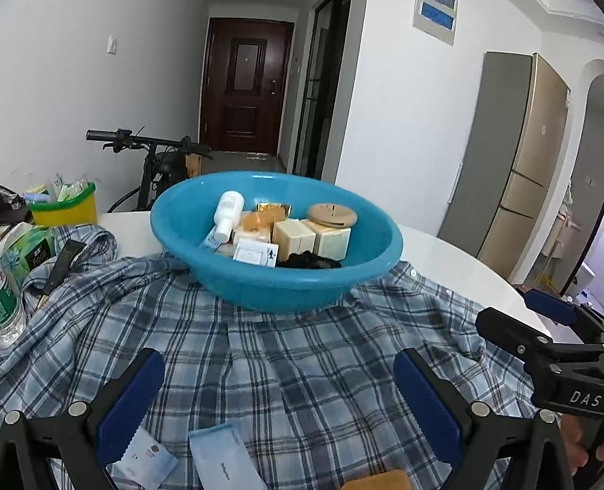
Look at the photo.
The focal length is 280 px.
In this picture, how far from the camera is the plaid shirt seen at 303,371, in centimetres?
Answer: 26.5 centimetres
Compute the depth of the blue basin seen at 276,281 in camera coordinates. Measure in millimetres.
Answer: 233 millimetres
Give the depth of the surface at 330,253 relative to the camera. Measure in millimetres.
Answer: 434 millimetres
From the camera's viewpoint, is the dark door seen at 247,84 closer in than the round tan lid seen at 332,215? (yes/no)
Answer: No
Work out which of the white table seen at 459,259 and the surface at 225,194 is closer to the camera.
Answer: The surface at 225,194
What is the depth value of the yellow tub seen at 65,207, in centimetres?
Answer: 33.9 centimetres
